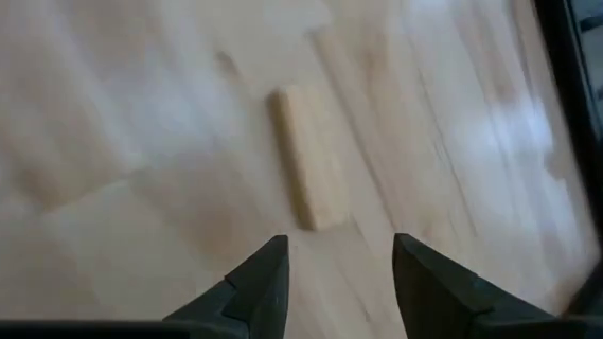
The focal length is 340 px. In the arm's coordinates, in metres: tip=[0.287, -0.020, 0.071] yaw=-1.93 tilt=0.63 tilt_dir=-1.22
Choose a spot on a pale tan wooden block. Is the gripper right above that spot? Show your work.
Pale tan wooden block: at (305, 114)
Going straight down, the gripper lands at: (248, 231)
Gap right in the picture: about 0.033 m
Gap up in the picture: about 0.066 m
Picture right, in the arm's axes = (cos(yaw), sin(yaw)) = (cos(-1.93), sin(-1.93)) = (-0.352, -0.936)
Picture up, in the arm's axes = (-sin(yaw), cos(yaw)) = (0.936, -0.352)
Move = gap right * picture right + gap up * picture up = 0.033 * (-0.352, -0.936) + 0.066 * (0.936, -0.352) = (0.050, -0.054) m
Target = tip + move = (0.287, -0.020) + (0.050, -0.054) = (0.337, -0.074) m
Length of the move = sqrt(0.050^2 + (-0.054)^2) = 0.074 m
Lined up (within 0.02 m)? 0.074 >= 0.02, so no
